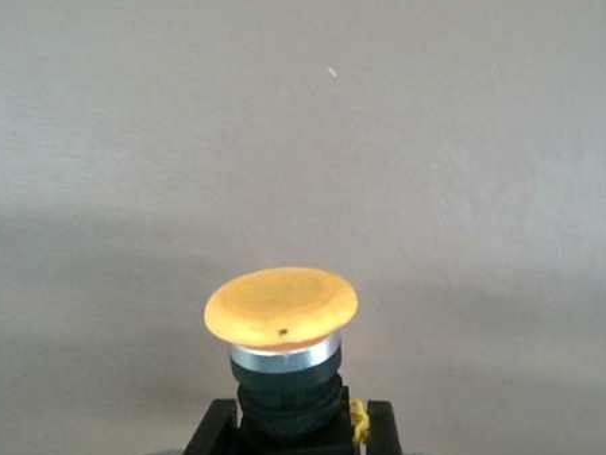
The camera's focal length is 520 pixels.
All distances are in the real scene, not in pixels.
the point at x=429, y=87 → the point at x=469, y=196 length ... 2.3 inches.
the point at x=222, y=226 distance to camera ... 10.4 inches.
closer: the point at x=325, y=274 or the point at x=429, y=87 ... The point at x=325, y=274.
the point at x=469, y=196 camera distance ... 10.3 inches.
